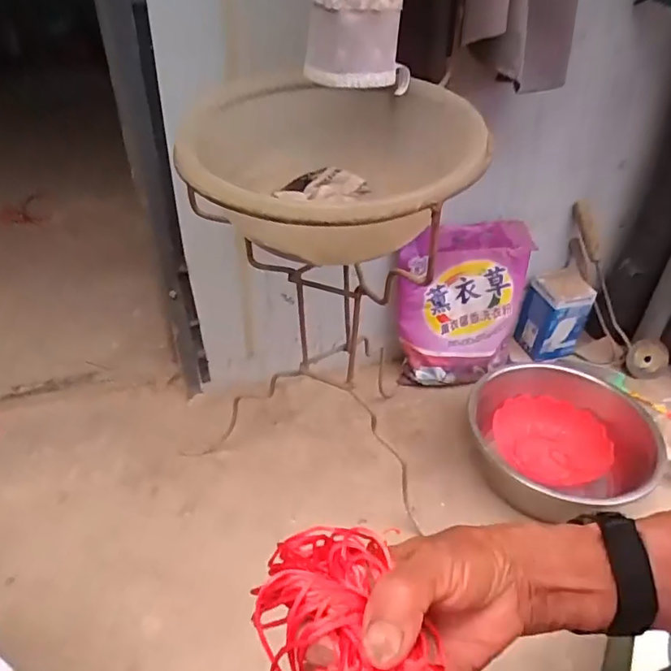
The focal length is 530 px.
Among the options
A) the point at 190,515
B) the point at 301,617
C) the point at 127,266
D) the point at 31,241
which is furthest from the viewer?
the point at 31,241

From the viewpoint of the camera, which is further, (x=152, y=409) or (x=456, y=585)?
(x=152, y=409)

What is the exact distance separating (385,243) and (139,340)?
776 millimetres

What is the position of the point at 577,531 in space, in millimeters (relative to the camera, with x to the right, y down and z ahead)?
(142, 115, 313)

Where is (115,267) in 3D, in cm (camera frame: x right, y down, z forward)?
(-53.4, -16.5, 129.4)

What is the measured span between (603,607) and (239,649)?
0.59 m

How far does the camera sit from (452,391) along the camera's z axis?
1.15 metres

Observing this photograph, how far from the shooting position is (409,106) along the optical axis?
0.69m

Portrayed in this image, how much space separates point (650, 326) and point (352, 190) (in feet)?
2.72

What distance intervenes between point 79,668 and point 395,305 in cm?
75.5

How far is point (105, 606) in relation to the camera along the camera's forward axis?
30.32 inches

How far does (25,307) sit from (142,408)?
481 mm

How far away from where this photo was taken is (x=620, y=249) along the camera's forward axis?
1.13 meters

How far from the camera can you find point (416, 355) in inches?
44.33

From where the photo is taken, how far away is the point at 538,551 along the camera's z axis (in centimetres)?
29.9

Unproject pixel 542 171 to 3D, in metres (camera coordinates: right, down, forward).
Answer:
(0.409, -0.323, 1.053)

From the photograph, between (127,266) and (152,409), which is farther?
(127,266)

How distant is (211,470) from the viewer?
3.151 ft

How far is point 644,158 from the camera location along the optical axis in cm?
99.6

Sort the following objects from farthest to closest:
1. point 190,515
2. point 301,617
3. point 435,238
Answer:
1. point 435,238
2. point 190,515
3. point 301,617

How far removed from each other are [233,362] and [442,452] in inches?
17.74

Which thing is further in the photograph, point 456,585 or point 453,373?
point 453,373

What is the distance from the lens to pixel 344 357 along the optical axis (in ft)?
2.94
